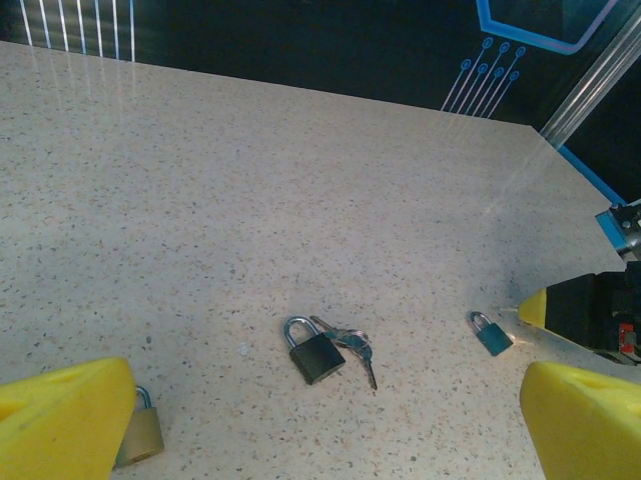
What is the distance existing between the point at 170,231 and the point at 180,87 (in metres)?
0.254

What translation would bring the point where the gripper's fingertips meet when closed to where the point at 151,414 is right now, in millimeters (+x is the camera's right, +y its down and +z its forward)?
(-100, 68, 132)

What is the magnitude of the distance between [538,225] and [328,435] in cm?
42.2

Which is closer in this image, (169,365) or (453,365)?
(169,365)

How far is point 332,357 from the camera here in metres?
0.282

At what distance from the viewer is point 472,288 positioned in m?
0.397

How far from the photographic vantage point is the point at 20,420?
0.064 metres

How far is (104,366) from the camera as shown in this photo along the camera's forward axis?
0.276ft

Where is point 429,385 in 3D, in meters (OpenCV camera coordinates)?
(0.085, 0.114, 0.304)

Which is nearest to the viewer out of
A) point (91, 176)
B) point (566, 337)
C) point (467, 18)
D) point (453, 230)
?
point (566, 337)

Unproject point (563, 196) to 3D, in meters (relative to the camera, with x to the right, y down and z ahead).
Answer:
(0.382, -0.068, 0.608)

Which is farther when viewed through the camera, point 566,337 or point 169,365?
point 566,337

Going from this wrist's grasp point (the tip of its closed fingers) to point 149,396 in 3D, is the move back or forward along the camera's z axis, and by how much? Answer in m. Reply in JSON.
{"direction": "forward", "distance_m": 0.147}

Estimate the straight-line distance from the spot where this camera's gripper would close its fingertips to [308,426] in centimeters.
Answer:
18.6

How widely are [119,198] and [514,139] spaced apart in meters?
0.666

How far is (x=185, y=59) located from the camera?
0.523 m

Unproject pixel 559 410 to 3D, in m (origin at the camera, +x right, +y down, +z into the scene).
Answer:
(0.049, 0.035, 0.080)

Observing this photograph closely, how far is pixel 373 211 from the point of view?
43.6 centimetres

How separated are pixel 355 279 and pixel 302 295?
2.21 inches

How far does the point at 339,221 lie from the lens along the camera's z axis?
1.336 ft

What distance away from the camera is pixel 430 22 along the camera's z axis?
0.575 meters

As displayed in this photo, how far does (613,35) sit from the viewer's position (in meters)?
0.677

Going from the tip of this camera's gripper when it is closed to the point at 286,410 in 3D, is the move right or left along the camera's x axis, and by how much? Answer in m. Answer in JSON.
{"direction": "left", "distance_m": 0.024}

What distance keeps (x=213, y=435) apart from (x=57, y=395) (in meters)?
0.188

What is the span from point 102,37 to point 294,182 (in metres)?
0.309

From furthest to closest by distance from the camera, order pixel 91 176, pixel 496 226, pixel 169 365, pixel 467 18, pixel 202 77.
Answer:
pixel 467 18 > pixel 202 77 > pixel 496 226 > pixel 91 176 > pixel 169 365

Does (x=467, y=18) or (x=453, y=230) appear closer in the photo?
(x=453, y=230)
